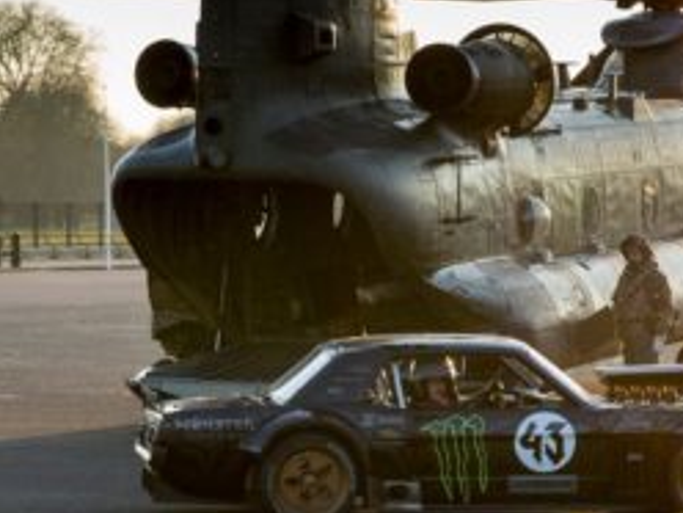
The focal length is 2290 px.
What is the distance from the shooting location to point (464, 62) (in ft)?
61.9

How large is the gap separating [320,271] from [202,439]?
492 cm

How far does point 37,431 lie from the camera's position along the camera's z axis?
20.8 meters

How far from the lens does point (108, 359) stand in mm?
30727

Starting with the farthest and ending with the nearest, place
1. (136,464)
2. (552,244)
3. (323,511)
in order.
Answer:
(552,244) > (136,464) > (323,511)

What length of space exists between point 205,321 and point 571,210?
13.4 feet

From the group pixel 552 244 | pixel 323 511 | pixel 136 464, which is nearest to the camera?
pixel 323 511

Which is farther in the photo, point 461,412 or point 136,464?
point 136,464

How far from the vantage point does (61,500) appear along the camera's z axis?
15.6m

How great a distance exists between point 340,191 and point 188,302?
2168mm

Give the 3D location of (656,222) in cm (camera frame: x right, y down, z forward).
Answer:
(333, -36, 2438)

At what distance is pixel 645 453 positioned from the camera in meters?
14.4

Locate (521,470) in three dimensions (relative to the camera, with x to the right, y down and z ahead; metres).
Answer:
(1.13, 1.33, 14.38)

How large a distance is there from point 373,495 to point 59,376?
545 inches

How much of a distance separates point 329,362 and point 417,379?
57 centimetres

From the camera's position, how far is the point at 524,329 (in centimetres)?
1944

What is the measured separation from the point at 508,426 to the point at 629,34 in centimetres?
1323

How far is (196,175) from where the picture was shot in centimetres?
1846

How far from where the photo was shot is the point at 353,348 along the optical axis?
48.3ft

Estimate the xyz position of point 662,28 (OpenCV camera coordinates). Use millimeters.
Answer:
(3728, -2643, 26785)

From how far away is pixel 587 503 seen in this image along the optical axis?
14.4 metres

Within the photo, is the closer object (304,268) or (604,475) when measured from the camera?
(604,475)
